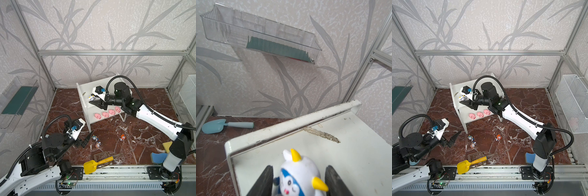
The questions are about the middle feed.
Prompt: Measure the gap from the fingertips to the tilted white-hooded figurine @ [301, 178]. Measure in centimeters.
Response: I'd put it at 2.6 centimeters.

